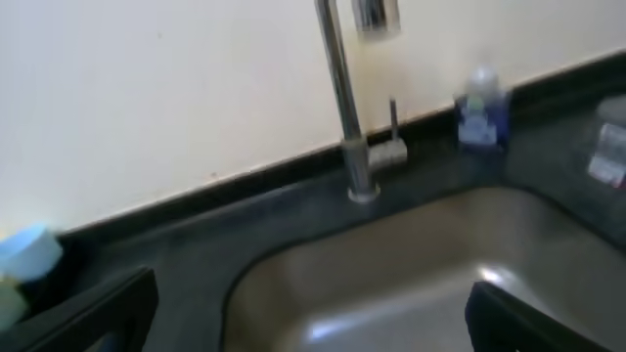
Input: Would a left-to-right scan of this photo reach the faucet at pixel (366,191) before the soap bottle at pixel (481,104)?
A: no
B: yes
Output: B
Input: A person facing the same way as the camera: which side of the white cup at pixel (31,250) is the soap bottle at pixel (481,104) on for them, left or right?
A: right
B: left
Output: A
Input: If the faucet at pixel (366,191) is handed over to where the white cup at pixel (31,250) sits, which way does it travel in the image, right or left?
A: right
B: left
Output: B
Input: If the photo is rotated 90 degrees clockwise, which ends up farther left: the faucet at pixel (366,191) or the white cup at pixel (31,250)?
A: the faucet
B: the white cup
Output: B
Input: With a dark bar growing down from the image's top, would the white cup at pixel (31,250) stay uncovered longer than the faucet at pixel (366,191)?
A: yes
B: no
Output: A
